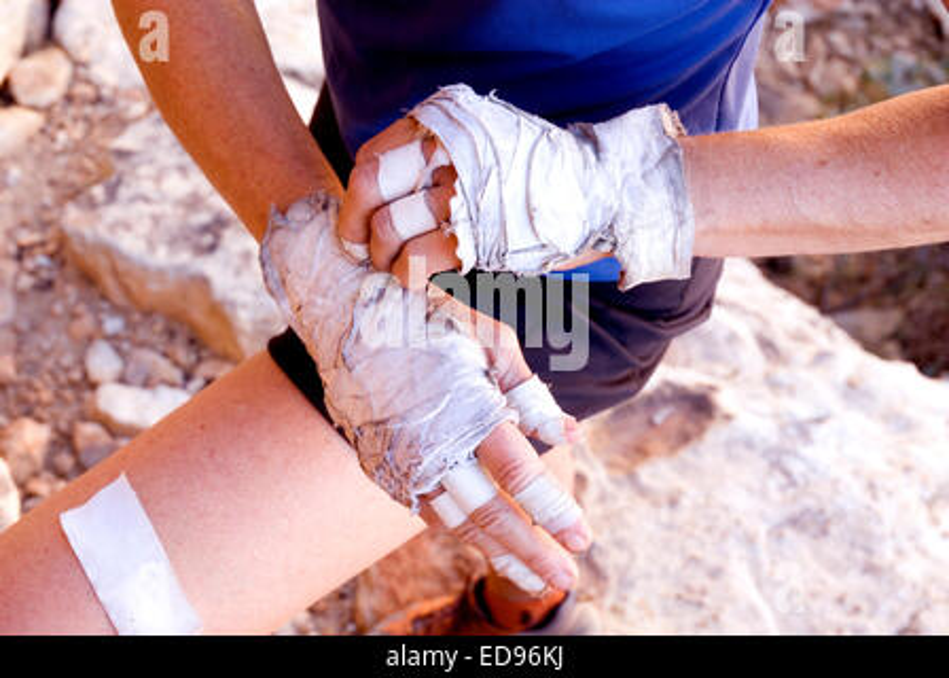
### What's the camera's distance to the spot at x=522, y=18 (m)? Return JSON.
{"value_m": 0.659}

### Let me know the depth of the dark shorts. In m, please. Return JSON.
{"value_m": 0.744}

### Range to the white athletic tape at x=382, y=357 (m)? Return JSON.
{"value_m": 0.672}

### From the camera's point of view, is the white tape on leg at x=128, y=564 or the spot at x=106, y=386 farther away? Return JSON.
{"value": "spot at x=106, y=386"}

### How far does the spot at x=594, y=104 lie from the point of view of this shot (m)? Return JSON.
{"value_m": 0.697}

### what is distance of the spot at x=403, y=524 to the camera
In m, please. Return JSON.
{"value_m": 0.761}

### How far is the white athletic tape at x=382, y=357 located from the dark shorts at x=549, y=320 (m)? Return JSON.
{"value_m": 0.112}

